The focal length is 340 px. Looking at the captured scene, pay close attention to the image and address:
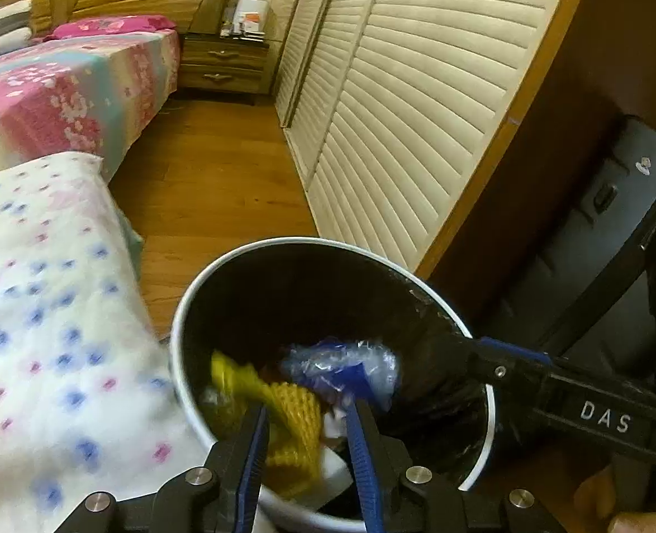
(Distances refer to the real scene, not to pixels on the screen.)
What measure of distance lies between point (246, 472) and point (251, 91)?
7.122 feet

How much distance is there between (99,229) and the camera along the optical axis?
17.2 cm

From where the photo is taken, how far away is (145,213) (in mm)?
903

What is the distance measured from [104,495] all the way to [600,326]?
1.955 ft

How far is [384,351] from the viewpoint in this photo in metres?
0.229

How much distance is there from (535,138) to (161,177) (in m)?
1.079

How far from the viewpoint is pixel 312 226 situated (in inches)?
43.42

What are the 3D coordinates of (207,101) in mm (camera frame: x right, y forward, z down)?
(-669, 1802, -991)

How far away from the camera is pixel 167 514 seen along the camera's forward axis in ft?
0.166

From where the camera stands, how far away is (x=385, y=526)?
56mm

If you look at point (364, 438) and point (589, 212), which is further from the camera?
point (589, 212)

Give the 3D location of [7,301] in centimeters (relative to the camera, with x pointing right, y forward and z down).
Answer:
(-14.6, 10.9, 0.8)

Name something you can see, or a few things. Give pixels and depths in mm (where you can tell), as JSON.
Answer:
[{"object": "white-rimmed trash bin", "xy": [191, 416], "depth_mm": 113}, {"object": "louvred wardrobe", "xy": [414, 109], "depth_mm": 631}, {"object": "dark suitcase", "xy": [599, 220]}]

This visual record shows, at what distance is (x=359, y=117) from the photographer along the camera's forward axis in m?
0.891

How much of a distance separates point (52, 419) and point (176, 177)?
1144 mm

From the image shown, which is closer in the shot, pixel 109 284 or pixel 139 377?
pixel 139 377

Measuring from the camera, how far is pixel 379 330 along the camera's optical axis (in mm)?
234
